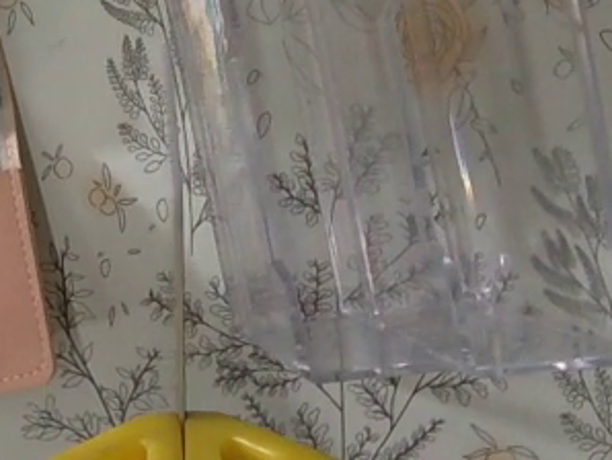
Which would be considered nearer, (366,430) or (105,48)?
(105,48)

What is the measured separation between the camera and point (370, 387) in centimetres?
23.5

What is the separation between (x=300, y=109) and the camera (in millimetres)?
219

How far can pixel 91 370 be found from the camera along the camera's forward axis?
0.231m

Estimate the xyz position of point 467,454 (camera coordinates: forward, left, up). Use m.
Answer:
(0.239, -0.043, -0.061)

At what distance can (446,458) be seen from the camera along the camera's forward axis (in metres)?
0.239

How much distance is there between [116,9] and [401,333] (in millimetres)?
118

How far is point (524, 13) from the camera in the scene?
0.714 ft

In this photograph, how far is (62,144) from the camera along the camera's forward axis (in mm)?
219

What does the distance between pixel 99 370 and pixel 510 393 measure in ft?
0.376

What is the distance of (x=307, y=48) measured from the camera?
216mm

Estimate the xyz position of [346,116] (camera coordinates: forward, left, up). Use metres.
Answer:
(0.219, -0.010, 0.031)

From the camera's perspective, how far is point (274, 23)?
0.214 m

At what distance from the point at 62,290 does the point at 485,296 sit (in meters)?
0.117

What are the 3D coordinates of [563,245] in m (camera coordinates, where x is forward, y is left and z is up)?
(0.228, -0.067, -0.003)

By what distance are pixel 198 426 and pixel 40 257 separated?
0.152 metres

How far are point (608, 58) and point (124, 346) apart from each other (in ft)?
0.502

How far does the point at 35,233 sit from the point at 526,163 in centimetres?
13.7

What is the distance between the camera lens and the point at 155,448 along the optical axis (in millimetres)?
82
